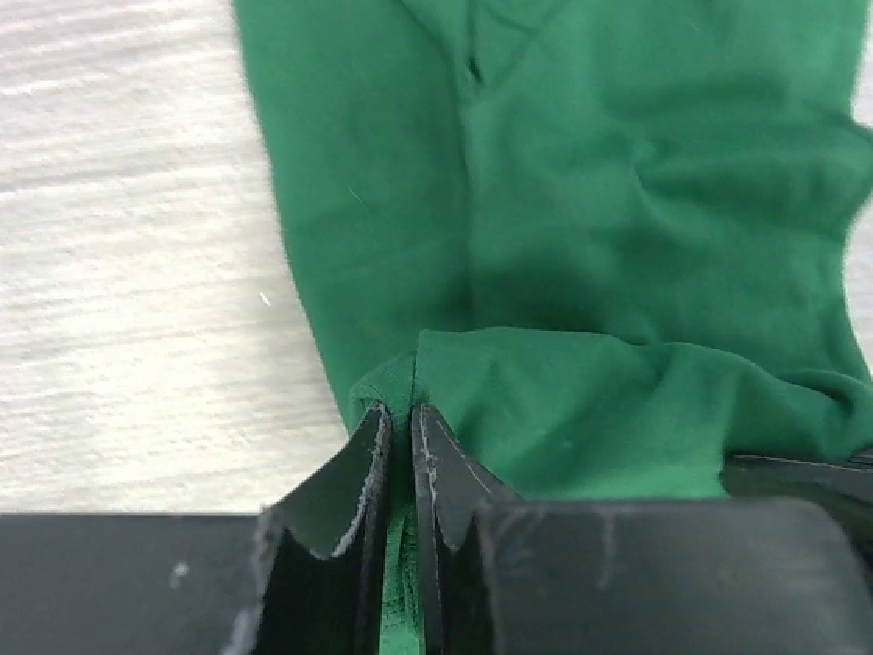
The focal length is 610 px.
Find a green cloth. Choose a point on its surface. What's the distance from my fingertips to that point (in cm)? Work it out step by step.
Where the fingertips would meet: at (405, 415), depth ≈ 14.9 cm
Green cloth: at (571, 184), depth ≈ 21.2 cm
Ahead = object depth - fingertip depth = 21.2 - 14.9 = 6.3 cm
Right of the fingertips ≈ 5.6 cm
Down from the fingertips ≈ -7.2 cm
Straight-line distance = √(ahead² + right² + down²) = √(6.3² + 5.6² + (-7.2)²) = 11.1 cm
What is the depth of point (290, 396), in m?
0.250
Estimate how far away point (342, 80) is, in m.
0.218
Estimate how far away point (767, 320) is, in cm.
23.5
